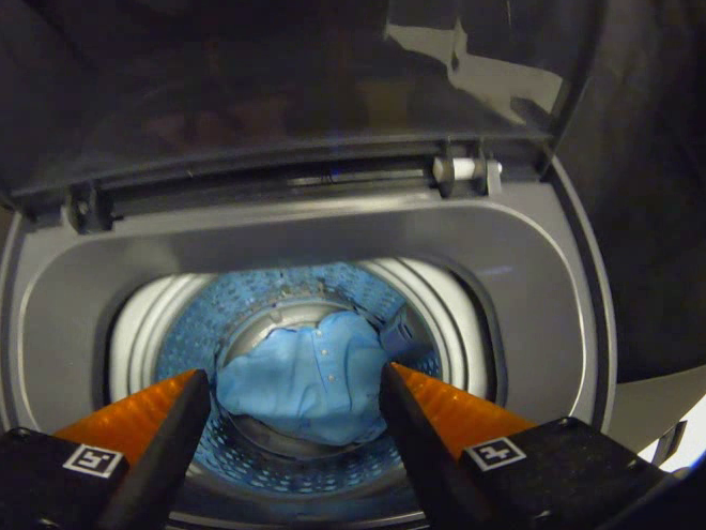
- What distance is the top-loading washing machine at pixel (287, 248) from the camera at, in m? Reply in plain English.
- The top-loading washing machine at pixel (287, 248) appears at a camera distance of 0.203 meters.
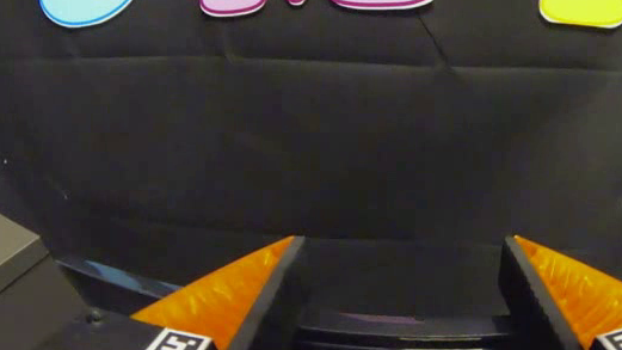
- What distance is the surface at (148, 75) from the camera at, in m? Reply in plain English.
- The surface at (148, 75) appears at a camera distance of 0.616 meters.
